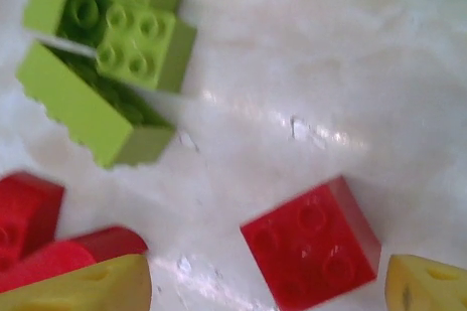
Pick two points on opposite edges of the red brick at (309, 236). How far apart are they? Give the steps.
Actual size ≈ 3.1 cm
Edges: (291, 199), (339, 295)
Size in pixels = sqrt((339 - 291)^2 + (295 - 199)^2) = 107 px
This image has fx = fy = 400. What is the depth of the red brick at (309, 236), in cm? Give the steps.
Distance = focal length * actual size / size in pixels = 400 * 3.1 / 107 = 11.6 cm
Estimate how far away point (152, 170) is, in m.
0.181
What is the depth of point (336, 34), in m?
0.158
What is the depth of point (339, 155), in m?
0.155
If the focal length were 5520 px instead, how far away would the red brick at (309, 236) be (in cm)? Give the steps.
Distance = focal length * actual size / size in pixels = 5520 * 3.1 / 107 = 159.9 cm
